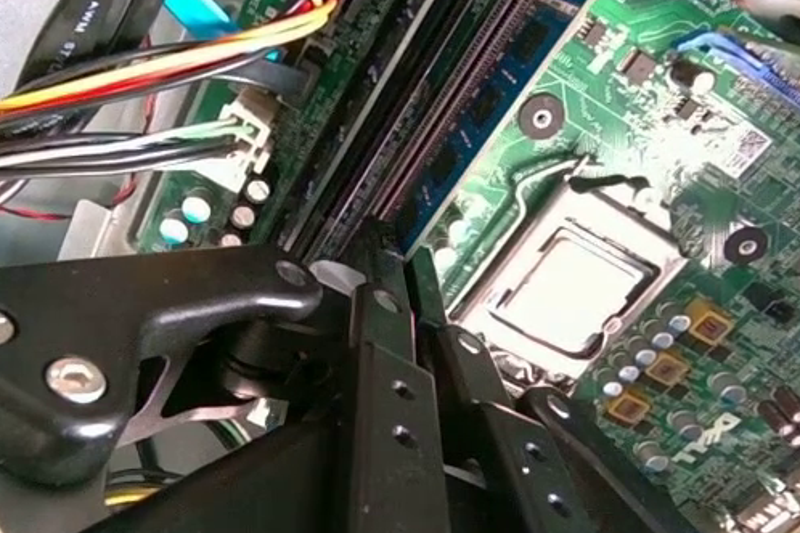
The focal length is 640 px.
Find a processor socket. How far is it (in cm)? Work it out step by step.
Location: (561, 289)
Edge pixels: (507, 351), (636, 212)
Span in the image = √((636 - 507)² + (351 - 212)²) = 190 px
True span ≈ 5.5 cm
Depth = focal length · true span / span in the image = 640 · 5.5 / 190 = 18.5 cm
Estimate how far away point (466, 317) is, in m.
0.193
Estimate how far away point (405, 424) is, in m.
0.091
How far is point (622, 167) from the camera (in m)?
0.172
